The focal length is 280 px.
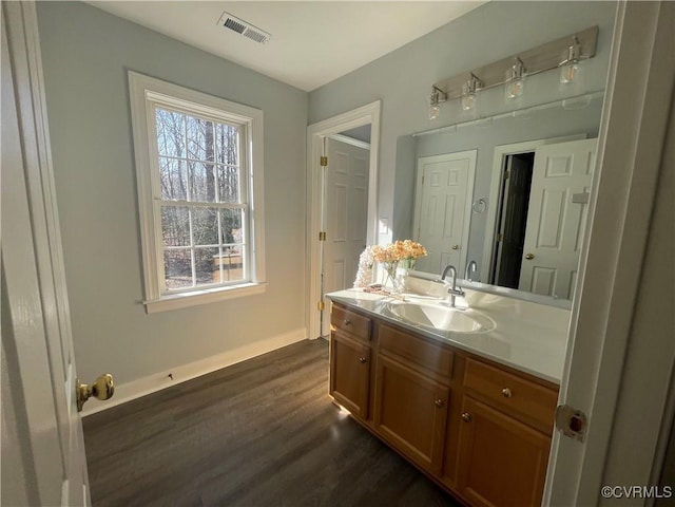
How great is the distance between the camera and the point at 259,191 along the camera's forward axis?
2494mm

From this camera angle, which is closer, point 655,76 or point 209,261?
point 655,76

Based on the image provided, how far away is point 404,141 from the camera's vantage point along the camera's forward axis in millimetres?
1988

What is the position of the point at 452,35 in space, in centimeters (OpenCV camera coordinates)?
(70, -132, 170)

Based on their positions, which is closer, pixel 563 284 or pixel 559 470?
pixel 559 470

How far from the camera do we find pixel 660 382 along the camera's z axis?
0.43 m

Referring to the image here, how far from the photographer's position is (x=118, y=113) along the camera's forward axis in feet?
5.88

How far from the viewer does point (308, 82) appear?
253 cm

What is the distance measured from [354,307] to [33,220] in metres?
1.45

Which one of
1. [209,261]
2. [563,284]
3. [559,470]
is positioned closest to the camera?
[559,470]

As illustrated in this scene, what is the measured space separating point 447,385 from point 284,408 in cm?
122

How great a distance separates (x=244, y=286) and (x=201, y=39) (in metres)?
1.87

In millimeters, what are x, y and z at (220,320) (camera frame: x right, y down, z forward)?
(-1008, 580, 2426)

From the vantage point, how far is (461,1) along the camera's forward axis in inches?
60.6

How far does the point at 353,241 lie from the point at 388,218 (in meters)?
1.12

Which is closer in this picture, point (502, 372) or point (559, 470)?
point (559, 470)

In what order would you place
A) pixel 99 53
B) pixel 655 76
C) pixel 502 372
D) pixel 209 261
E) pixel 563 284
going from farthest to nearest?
1. pixel 209 261
2. pixel 99 53
3. pixel 563 284
4. pixel 502 372
5. pixel 655 76

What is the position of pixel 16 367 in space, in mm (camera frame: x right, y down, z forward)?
(-340, 120, 296)

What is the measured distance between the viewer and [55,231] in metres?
0.63

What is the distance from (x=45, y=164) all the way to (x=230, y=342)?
2204 millimetres

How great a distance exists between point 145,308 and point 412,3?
2.60 metres

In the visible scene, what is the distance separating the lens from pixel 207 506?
51.6 inches

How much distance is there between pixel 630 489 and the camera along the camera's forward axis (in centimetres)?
46
